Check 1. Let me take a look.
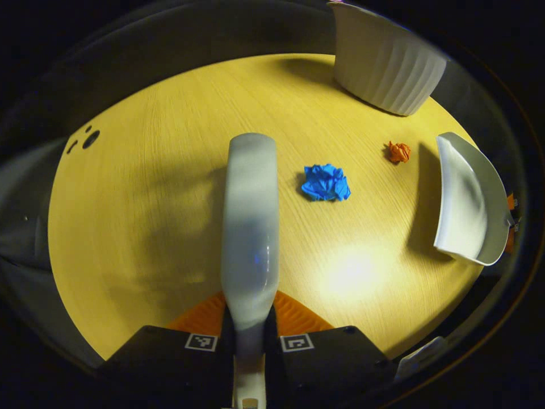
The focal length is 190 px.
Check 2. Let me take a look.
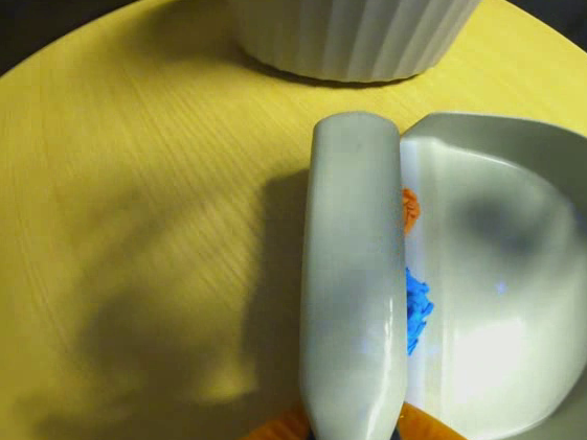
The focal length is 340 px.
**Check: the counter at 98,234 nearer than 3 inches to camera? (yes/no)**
no

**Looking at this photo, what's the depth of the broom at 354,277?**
approx. 3.9 inches

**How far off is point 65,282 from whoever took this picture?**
approx. 6.6 inches

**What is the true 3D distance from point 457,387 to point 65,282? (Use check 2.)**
approx. 9.2 inches

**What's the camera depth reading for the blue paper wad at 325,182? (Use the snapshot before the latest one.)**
approx. 6.3 inches

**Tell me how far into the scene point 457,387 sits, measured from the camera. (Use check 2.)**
approx. 5.4 inches

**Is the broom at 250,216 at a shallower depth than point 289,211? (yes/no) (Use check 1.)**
yes

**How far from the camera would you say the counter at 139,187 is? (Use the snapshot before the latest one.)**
approx. 6.6 inches

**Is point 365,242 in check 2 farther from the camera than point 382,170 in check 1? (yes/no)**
no

